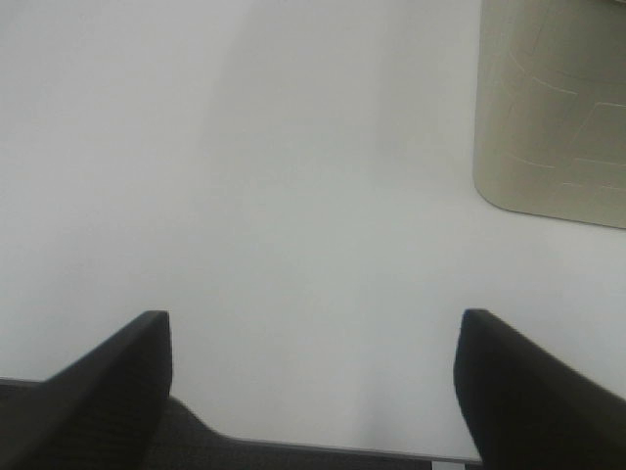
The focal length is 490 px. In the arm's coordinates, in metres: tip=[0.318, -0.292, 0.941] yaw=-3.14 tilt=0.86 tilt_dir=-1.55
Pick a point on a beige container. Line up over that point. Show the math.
Beige container: at (553, 109)
Spot straight below the gripper: (309, 430)
Error right in the picture ≈ 0.143 m
Error up in the picture ≈ 0.166 m
Picture right, in the arm's axes = (cos(yaw), sin(yaw)) = (cos(-3.14), sin(-3.14)) = (-1.000, -0.002)
Picture up, in the arm's axes = (-sin(yaw), cos(yaw)) = (0.002, -1.000)
Move = error right * picture right + error up * picture up = 0.143 * (-1.000, -0.002) + 0.166 * (0.002, -1.000) = (-0.143, -0.166) m
New position = tip + move = (0.318, -0.292) + (-0.143, -0.166) = (0.175, -0.458) m
Length of the move = sqrt((-0.143)^2 + (-0.166)^2) = 0.219 m
Lined up already (within 0.02 m)? 0.219 >= 0.02, so no
